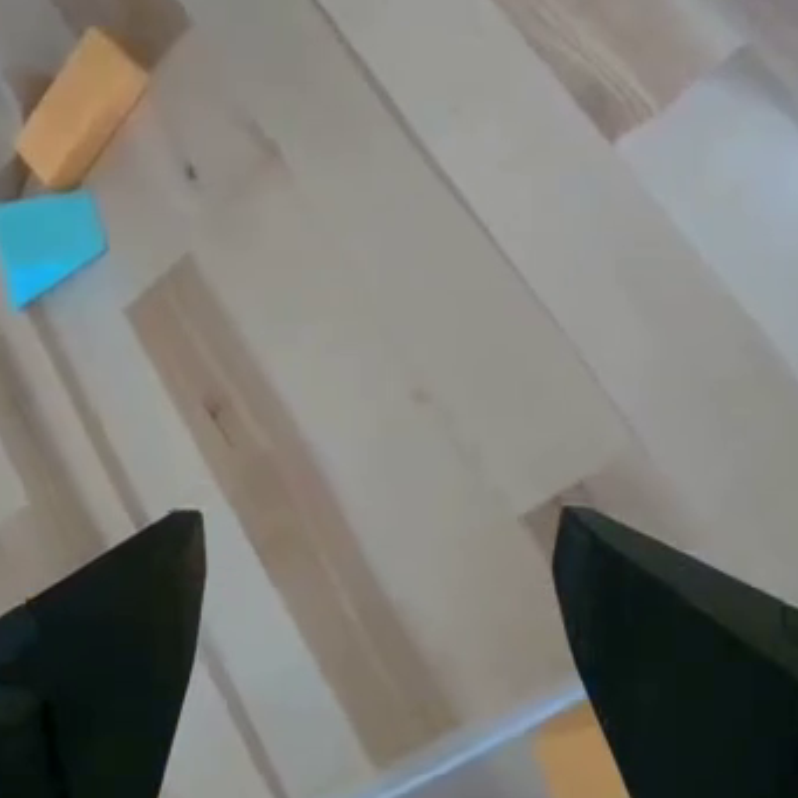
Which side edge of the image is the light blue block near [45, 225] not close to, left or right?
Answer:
right
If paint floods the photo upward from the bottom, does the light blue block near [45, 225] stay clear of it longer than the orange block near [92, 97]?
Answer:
no
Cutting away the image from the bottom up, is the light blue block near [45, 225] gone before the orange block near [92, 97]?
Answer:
yes
